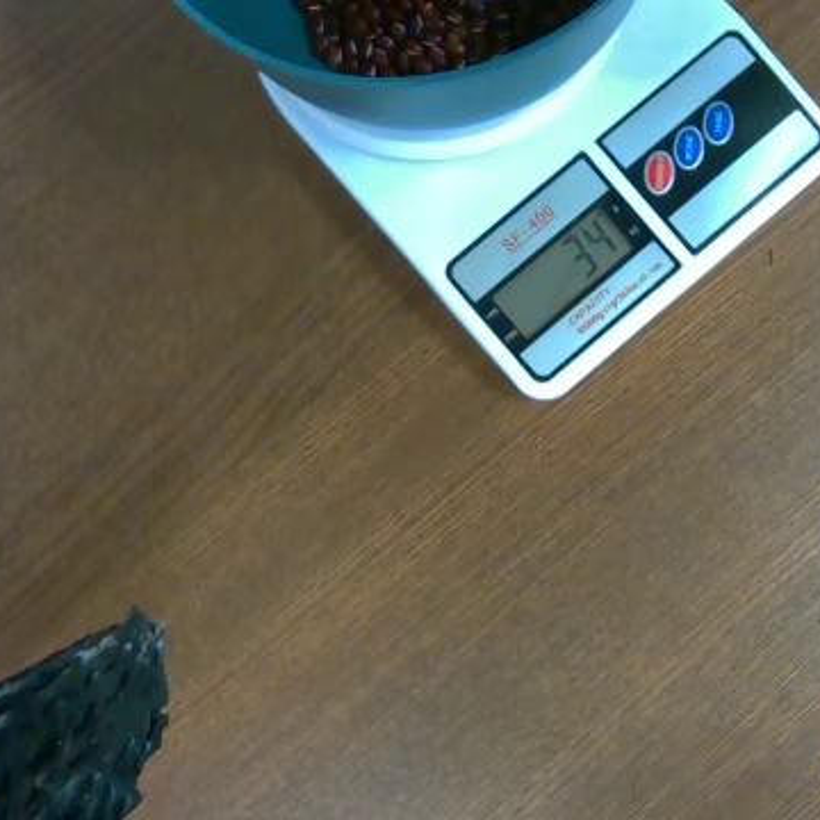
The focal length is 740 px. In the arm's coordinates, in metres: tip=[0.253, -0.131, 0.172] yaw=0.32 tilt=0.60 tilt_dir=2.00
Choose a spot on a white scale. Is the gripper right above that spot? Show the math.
White scale: at (559, 212)
Spot straight below the gripper: (552, 572)
Gap right in the image ≈ 0.003 m
Gap up in the image ≈ 0.131 m
Image right, in the arm's axes = (cos(yaw), sin(yaw)) = (cos(0.32), sin(0.32)) = (0.949, 0.315)
Image up, in the arm's axes = (-sin(yaw), cos(yaw)) = (-0.315, 0.949)
Move = gap right * image right + gap up * image up = 0.003 * (0.949, 0.315) + 0.131 * (-0.315, 0.949) = (-0.038, 0.125) m
Goal = tip + move = (0.253, -0.131) + (-0.038, 0.125) = (0.215, -0.006) m
Length of the move = sqrt((-0.038)^2 + 0.125^2) = 0.131 m
Lined up (within 0.02 m)? 0.131 >= 0.02, so no
